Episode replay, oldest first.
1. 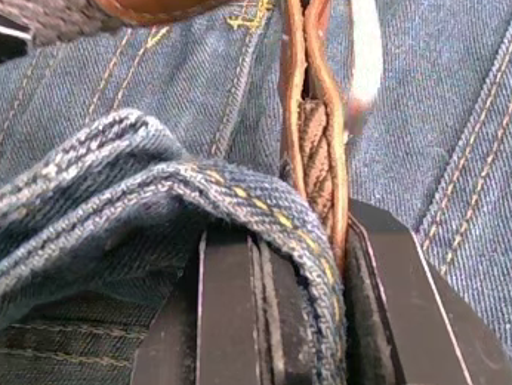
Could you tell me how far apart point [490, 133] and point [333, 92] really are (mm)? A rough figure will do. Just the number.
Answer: 70
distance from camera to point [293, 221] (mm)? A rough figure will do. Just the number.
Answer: 69
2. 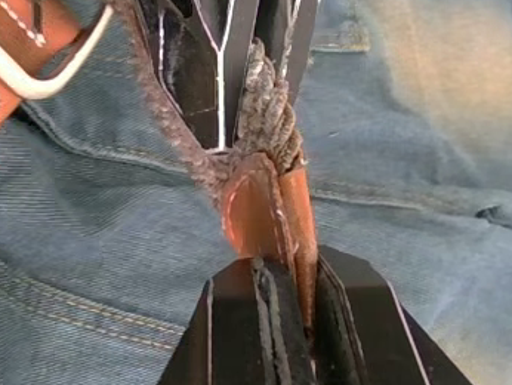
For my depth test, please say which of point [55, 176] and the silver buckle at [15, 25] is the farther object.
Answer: point [55, 176]
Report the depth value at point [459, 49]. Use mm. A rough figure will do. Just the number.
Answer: 400
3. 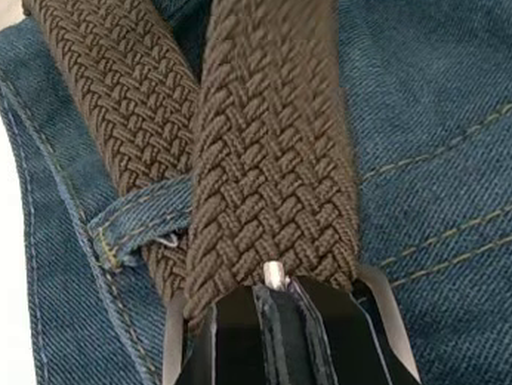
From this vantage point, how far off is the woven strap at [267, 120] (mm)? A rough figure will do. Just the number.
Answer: 110
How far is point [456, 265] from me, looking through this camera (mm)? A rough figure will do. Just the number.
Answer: 101
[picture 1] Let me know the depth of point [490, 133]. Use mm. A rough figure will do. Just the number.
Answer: 138
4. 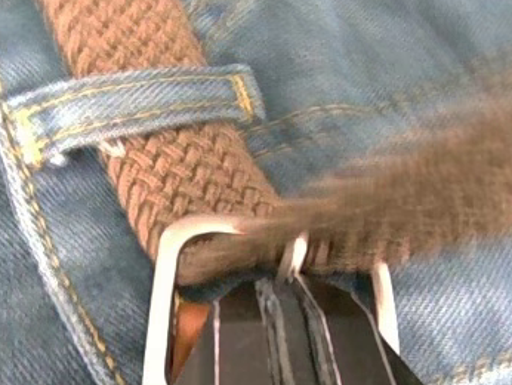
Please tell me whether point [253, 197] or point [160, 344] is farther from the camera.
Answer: point [253, 197]
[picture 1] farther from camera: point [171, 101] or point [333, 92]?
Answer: point [171, 101]
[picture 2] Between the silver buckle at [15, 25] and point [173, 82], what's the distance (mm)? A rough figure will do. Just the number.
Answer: 72
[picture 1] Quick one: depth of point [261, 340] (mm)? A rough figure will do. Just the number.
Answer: 60
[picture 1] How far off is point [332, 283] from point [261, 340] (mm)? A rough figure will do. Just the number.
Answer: 12
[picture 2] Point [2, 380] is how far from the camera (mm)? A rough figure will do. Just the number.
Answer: 166
